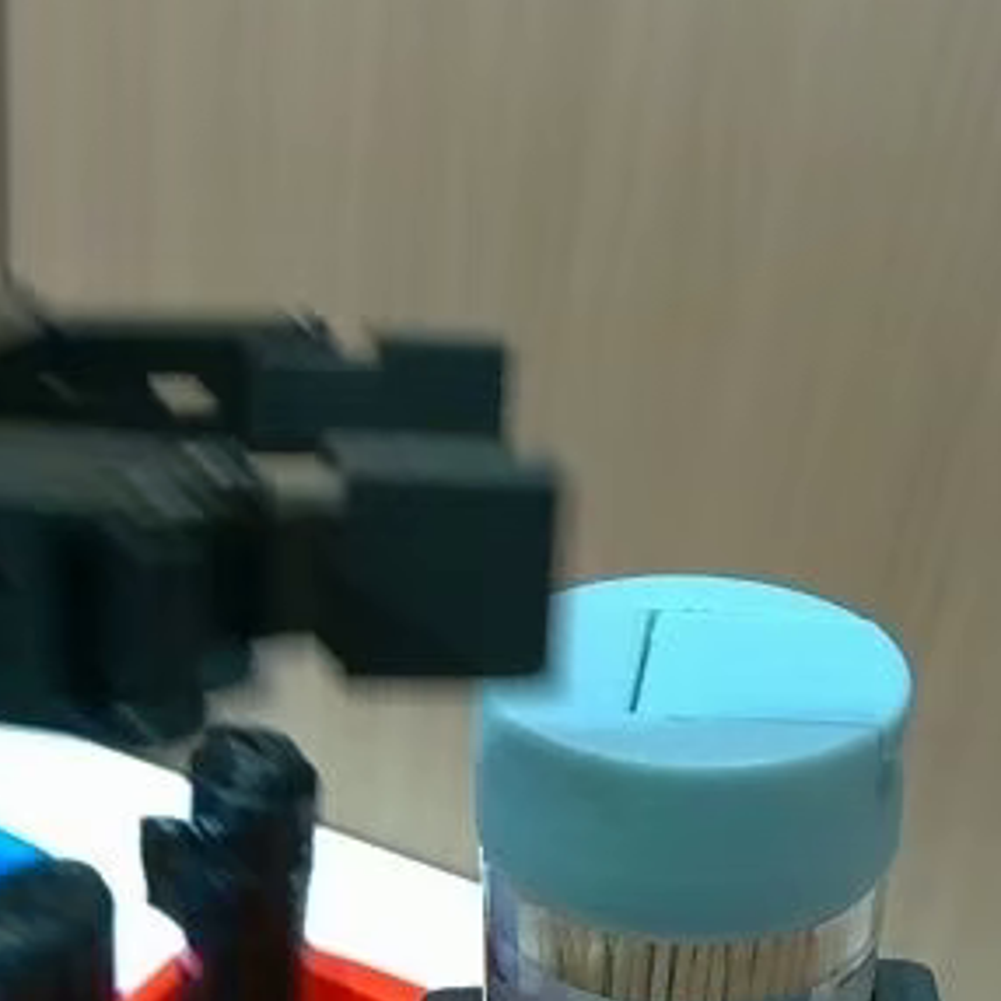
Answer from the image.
Input: How wide should I open the fingers to get around the pale blue lid at (694, 778)? A rough figure will do. Tell me briefly.
Output: The pale blue lid at (694, 778): about 4cm.
Input: Please report the distance between the lens and the pale blue lid at (694, 778). A rough figure will do. Answer in a sentence.
Output: I'd estimate 12cm.
